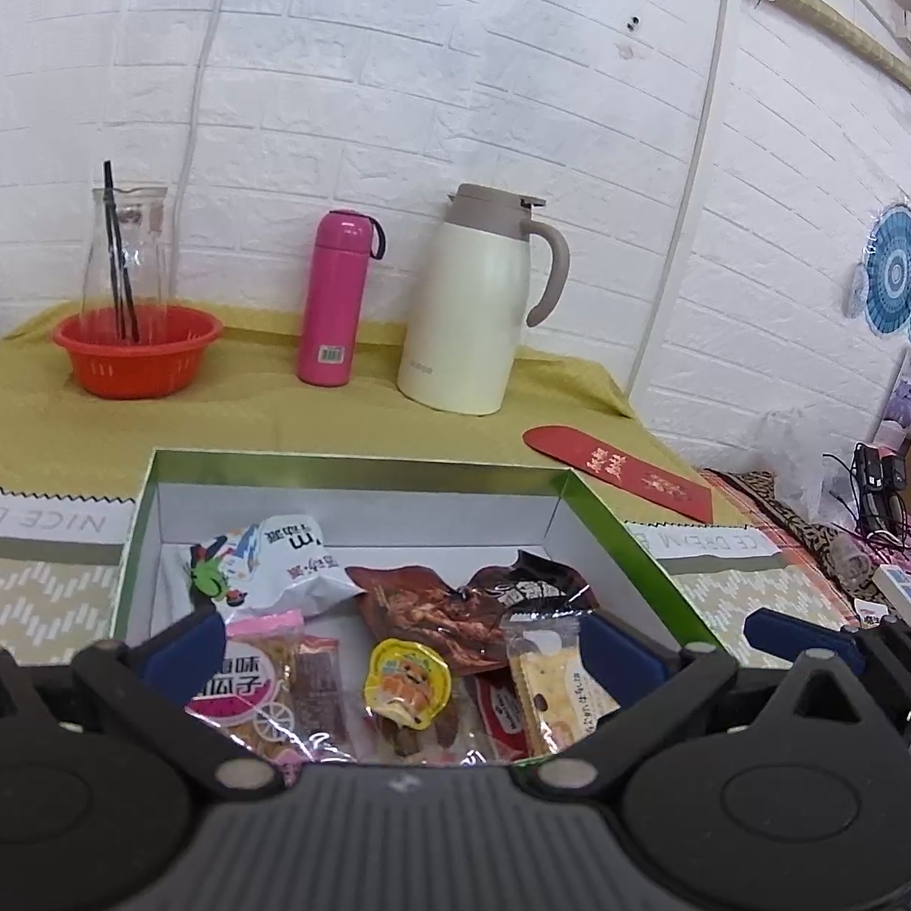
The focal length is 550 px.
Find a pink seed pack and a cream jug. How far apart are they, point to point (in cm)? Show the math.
Pink seed pack: pixel (245, 684), depth ≈ 20.3 cm
Cream jug: pixel (466, 307), depth ≈ 57.6 cm
Difference across the image ≈ 29.8 cm
Depth difference = 57.6 - 20.3 = 37.3 cm
Total distance = sqrt(difference across the image^2 + depth difference^2) = sqrt(29.8^2 + 37.3^2) = 47.7 cm
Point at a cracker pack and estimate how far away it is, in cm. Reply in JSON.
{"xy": [555, 684], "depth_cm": 23.9}
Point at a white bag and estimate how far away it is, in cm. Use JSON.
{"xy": [282, 573], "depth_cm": 28.2}
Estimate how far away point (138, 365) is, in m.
0.46
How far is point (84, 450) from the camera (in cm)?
39.7
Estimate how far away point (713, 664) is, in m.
0.08
